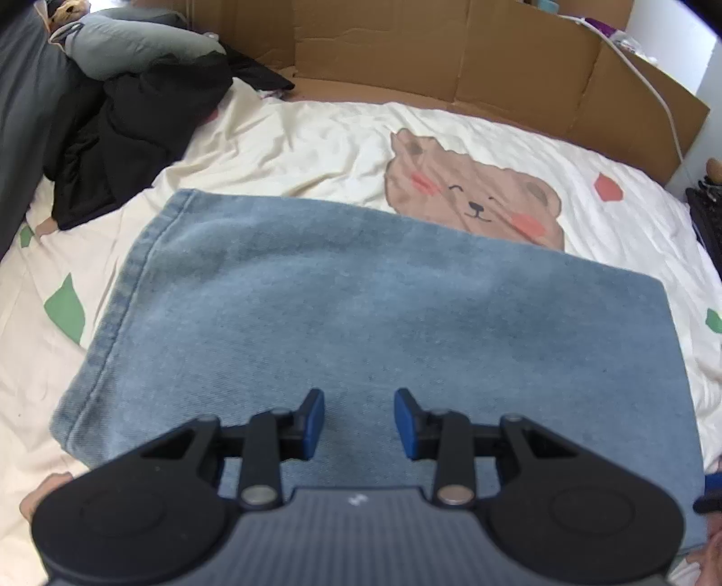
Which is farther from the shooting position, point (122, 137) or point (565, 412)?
point (122, 137)

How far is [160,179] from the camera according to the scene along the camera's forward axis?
0.277 meters

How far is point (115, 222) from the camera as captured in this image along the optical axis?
26.0cm

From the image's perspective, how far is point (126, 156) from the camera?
0.873ft

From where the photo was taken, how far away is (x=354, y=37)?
41.2cm

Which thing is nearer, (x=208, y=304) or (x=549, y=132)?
(x=208, y=304)

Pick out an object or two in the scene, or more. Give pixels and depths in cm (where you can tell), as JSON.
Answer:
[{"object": "white cable", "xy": [650, 86]}, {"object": "cardboard wall", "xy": [451, 49], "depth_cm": 38.4}]

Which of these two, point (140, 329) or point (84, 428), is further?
point (140, 329)

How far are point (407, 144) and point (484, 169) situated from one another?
0.304ft

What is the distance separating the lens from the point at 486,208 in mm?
299

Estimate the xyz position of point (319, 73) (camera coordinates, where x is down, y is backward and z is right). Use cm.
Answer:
(-45.1, -48.5, -6.9)

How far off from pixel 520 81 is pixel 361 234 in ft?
1.437

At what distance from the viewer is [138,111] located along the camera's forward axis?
262 millimetres

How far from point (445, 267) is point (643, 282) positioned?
0.222 m

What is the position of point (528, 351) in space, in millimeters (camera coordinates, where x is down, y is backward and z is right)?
(22, -214, 121)

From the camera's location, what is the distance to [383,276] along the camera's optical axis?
8.77 inches

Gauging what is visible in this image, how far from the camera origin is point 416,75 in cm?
44.5

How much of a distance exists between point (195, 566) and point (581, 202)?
45.4 centimetres
